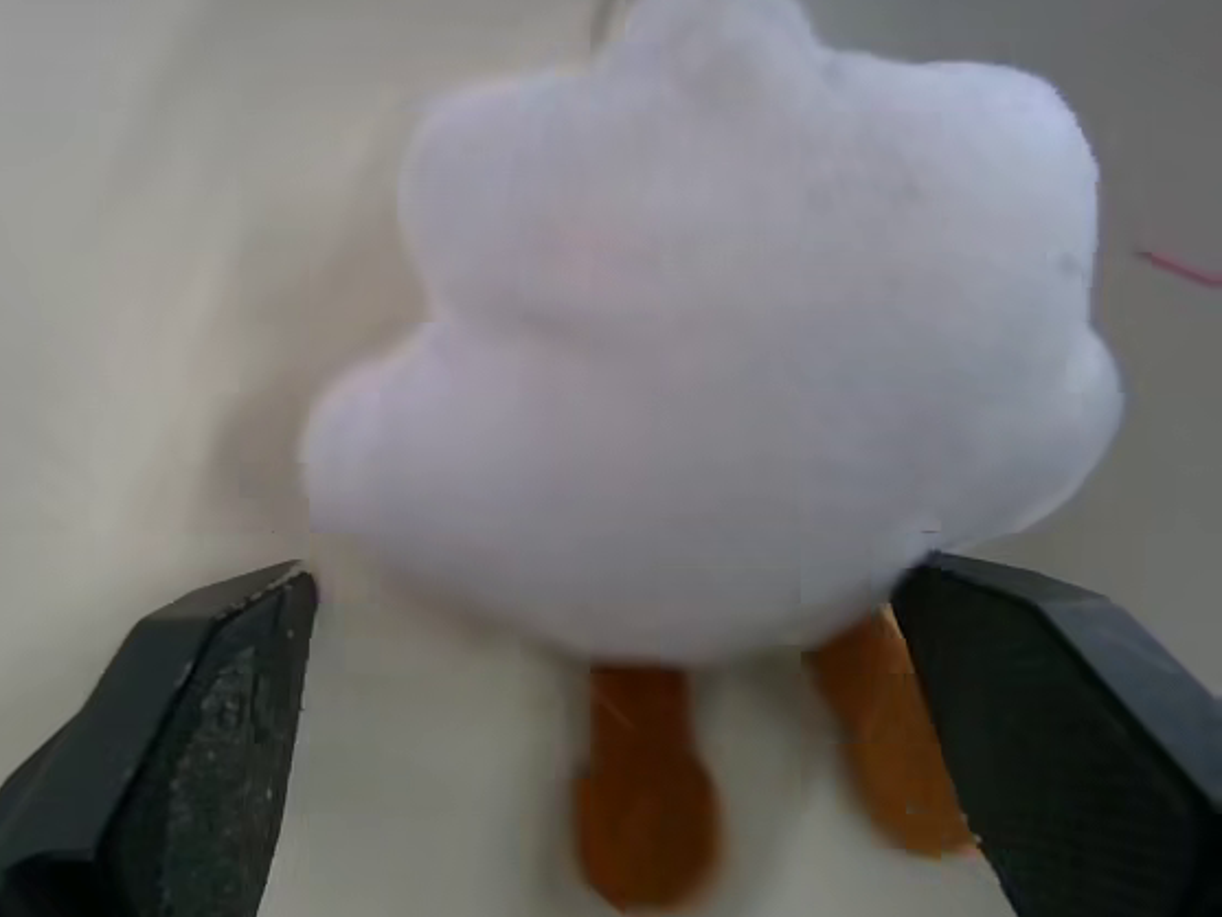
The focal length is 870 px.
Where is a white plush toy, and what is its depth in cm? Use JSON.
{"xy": [729, 345], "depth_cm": 8.0}
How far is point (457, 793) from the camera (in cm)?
10.7
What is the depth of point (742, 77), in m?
0.080
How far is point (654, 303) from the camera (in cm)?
8.1
